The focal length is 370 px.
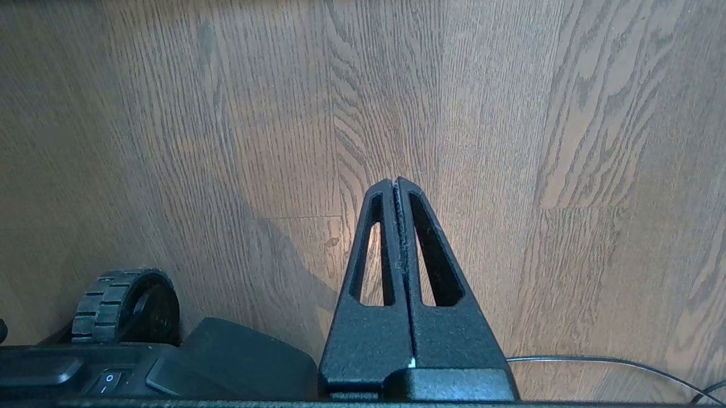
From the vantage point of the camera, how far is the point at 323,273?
20.47 inches

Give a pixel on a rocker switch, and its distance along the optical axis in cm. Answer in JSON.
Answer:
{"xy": [108, 378], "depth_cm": 33.7}

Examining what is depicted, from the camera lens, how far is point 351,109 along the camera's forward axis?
42.6cm

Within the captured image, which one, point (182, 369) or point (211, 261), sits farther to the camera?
point (211, 261)

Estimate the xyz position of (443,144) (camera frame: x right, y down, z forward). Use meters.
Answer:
(0.096, -0.073, 0.438)

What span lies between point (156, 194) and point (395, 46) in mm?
355

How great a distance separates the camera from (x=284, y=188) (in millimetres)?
469

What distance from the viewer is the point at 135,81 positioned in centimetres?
42.0

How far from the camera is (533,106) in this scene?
1.367 ft

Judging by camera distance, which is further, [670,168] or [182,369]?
[670,168]

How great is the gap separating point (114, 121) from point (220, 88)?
0.466ft

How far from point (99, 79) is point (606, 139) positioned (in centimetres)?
60.0

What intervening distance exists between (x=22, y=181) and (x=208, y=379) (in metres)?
0.373

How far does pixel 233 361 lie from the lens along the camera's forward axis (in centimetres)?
46.2

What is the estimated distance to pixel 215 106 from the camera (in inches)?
16.92

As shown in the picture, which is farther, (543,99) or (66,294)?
(66,294)

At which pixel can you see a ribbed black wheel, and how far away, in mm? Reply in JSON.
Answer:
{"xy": [128, 306], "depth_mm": 435}

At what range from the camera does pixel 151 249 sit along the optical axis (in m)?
0.514

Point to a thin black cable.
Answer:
(600, 360)

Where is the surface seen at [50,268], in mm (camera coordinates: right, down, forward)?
(-459, 93, 531)
